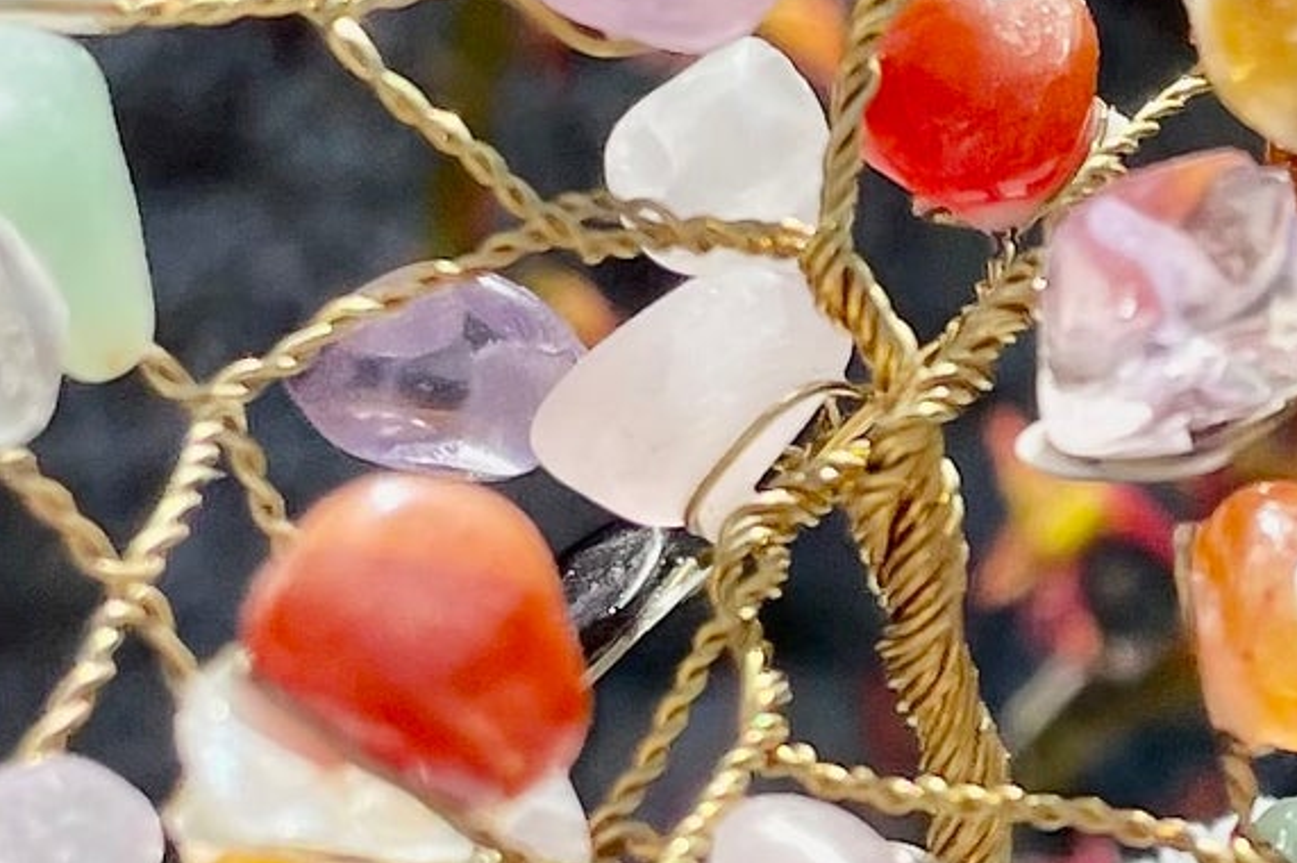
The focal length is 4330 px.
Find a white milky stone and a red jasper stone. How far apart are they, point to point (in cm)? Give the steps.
White milky stone: pixel (341, 805), depth ≈ 14.8 cm
Red jasper stone: pixel (423, 634), depth ≈ 14.4 cm
Gap across the image ≈ 0.7 cm
Depth gap = 14.8 - 14.4 = 0.4 cm
Total distance = √(gap across the image² + depth gap²) = √(0.7² + 0.4²) = 0.8 cm
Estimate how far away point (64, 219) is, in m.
0.154
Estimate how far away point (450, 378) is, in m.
0.178
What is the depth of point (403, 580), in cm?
14.4
